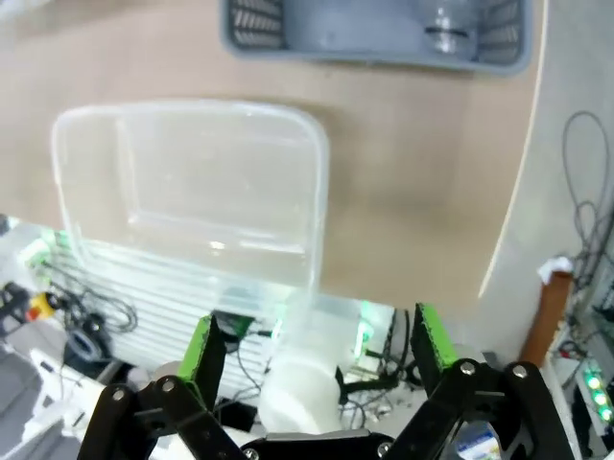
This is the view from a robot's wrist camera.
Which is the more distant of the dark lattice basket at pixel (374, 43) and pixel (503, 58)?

the dark lattice basket at pixel (374, 43)

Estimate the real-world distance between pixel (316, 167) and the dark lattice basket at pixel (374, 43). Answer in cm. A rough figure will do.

around 15 centimetres

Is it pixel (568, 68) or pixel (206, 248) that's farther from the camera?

pixel (568, 68)

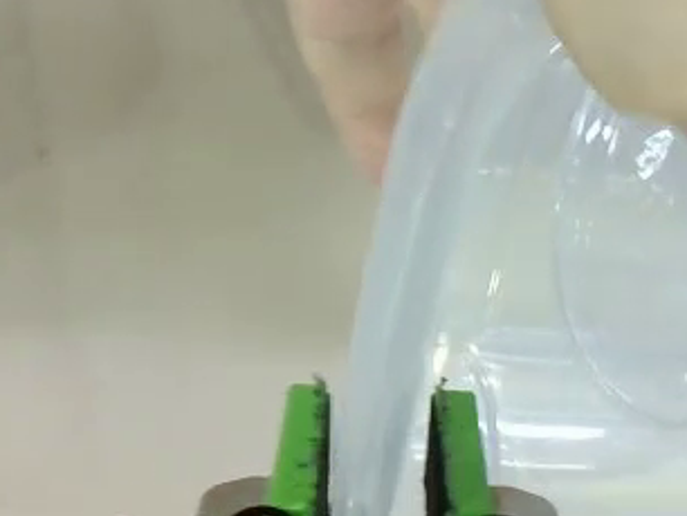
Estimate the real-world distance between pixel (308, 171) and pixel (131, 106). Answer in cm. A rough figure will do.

around 7 centimetres

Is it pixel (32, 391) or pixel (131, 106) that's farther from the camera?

pixel (32, 391)

